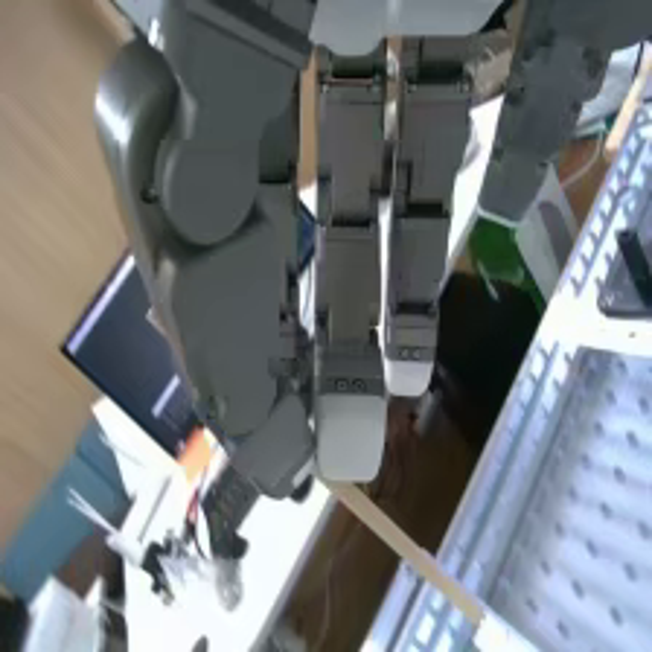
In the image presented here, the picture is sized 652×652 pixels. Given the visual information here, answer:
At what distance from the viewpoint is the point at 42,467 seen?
233.6cm

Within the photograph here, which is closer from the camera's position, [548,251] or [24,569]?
[548,251]

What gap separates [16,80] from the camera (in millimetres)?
2126

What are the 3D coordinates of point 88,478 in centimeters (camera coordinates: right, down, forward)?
(-137.1, 66.1, 224.5)

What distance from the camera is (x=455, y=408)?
1397 millimetres

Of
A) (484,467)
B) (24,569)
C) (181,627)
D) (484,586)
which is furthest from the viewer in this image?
(24,569)

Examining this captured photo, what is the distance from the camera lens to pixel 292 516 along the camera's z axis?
2.213 ft

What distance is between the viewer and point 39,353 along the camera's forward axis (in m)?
2.291

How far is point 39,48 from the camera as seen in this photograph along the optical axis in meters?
2.156

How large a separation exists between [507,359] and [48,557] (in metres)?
2.532

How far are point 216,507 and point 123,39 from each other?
2249mm

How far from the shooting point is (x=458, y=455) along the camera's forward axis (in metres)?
1.410

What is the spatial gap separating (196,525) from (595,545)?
0.829 meters

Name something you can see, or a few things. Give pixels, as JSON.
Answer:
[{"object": "light wooden chopstick", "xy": [400, 539]}]

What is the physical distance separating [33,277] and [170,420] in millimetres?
1903

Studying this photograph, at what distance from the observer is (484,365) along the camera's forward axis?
3.316 ft

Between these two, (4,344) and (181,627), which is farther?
(4,344)

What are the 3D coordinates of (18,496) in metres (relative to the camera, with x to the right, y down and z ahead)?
(-1.807, 0.752, 2.296)
